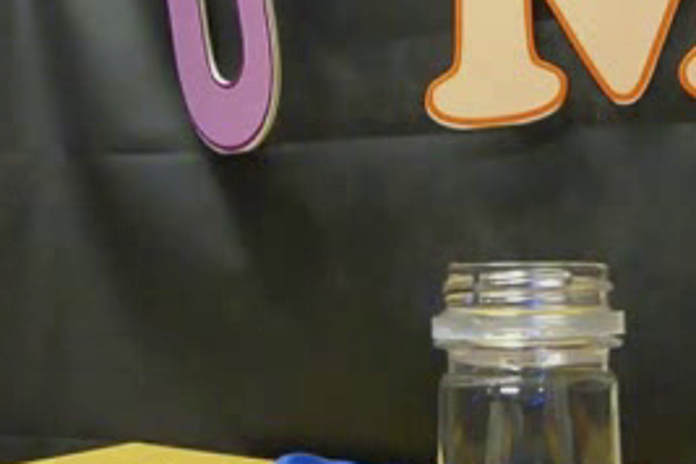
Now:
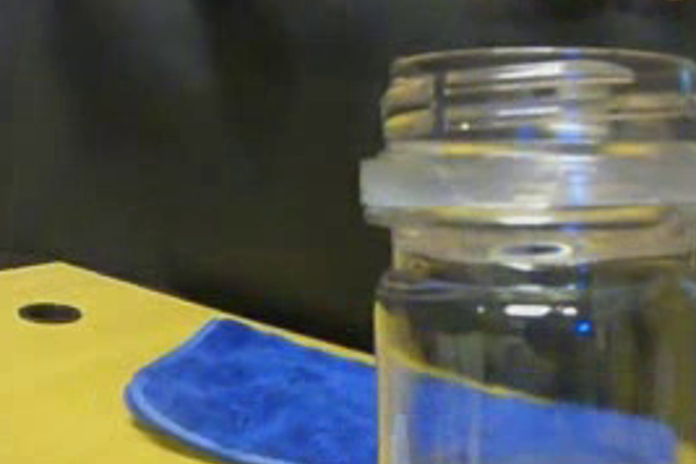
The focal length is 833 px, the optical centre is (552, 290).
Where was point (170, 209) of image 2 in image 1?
[230, 370]
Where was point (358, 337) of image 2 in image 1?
[413, 450]
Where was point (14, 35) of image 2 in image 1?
[58, 231]
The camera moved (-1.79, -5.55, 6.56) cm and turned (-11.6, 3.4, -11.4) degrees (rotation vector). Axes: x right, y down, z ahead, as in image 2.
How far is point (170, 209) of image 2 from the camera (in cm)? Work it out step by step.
Match in image 1: (230, 370)
Lens distortion: too large to triangulate
Depth ≈ 73.8 cm
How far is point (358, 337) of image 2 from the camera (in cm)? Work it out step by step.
Match in image 1: (413, 450)
Lens distortion: too large to triangulate
Depth ≈ 70.5 cm
